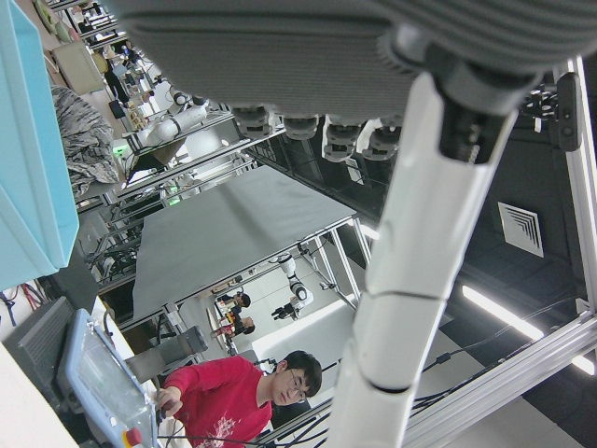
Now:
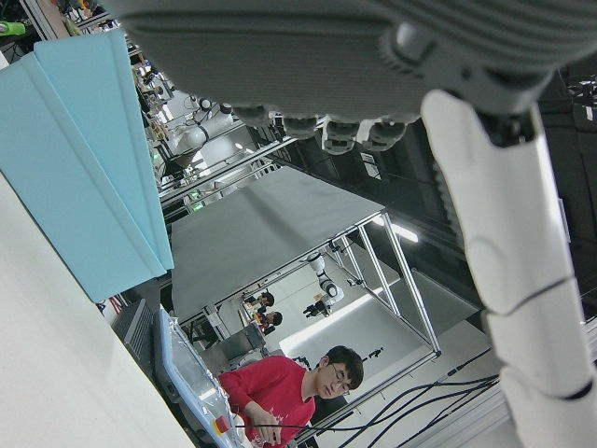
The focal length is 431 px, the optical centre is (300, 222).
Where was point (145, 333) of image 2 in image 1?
[54, 334]
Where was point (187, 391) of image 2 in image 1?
[91, 401]
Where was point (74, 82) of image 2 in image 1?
out of view
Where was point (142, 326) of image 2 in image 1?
[52, 327]
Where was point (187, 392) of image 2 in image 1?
[93, 402]
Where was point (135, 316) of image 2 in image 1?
[45, 316]
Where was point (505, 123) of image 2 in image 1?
on the gripper
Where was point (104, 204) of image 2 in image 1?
out of view
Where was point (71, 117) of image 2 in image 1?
out of view
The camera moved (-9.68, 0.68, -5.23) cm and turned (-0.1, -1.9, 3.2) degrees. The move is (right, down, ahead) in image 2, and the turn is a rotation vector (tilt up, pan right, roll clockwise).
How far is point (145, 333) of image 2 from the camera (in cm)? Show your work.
Match in image 1: (54, 334)
Lens distortion: small
Corrected for the turn = (54, 334) rotated by (0.1, 1.9, -3.2) degrees = (79, 344)
Parallax in x = 79 − 145 = -66 px
Pixels from centre = 79 − 300 = -221 px
Depth = (focal length × move right − pixels from centre × move ahead) ÷ parallax = (431 × (-9.68) − (-221) × (-5.23)) ÷ (-66) = (-4172.08 − 1155.83) ÷ (-66) = -5327.91 ÷ (-66) = 80.7 cm
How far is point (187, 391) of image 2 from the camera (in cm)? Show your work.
Match in image 1: (91, 401)
Lens distortion: small
Corrected for the turn = (91, 401) rotated by (0.1, 1.9, -3.2) degrees = (119, 408)
Parallax in x = 119 − 187 = -68 px
Pixels from centre = 119 − 300 = -181 px
Depth = (focal length × move right − pixels from centre × move ahead) ÷ parallax = (431 × (-9.68) − (-181) × (-5.23)) ÷ (-68) = (-4172.08 − 946.63) ÷ (-68) = -5118.71 ÷ (-68) = 75.3 cm
